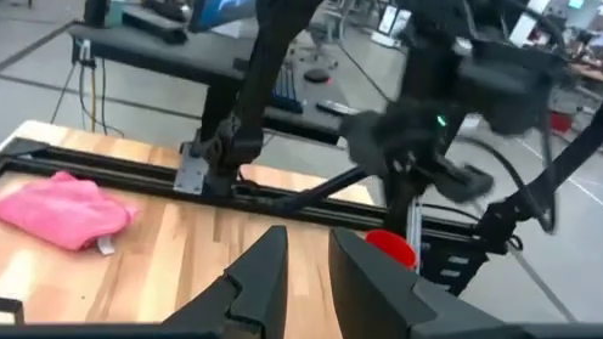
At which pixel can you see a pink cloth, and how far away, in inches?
(63,209), 21.6 inches

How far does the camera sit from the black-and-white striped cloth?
No black-and-white striped cloth visible

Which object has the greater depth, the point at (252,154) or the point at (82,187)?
The point at (252,154)

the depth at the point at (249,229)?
~28.9 inches

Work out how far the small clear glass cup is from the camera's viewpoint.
Not in the image

